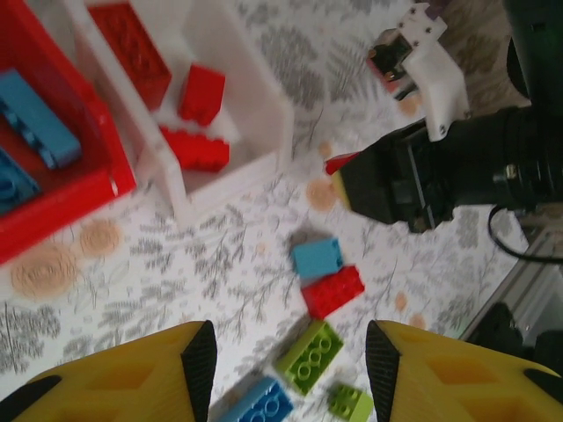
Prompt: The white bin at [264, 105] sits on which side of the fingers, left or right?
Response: Left

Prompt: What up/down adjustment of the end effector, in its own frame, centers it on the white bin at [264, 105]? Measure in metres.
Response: Up: 0.025 m

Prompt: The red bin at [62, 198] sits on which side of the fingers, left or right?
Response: Left

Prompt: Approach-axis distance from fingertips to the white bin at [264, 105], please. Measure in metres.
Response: ~0.237 m

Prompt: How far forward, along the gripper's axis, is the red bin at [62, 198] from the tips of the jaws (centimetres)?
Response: ~13.4 cm

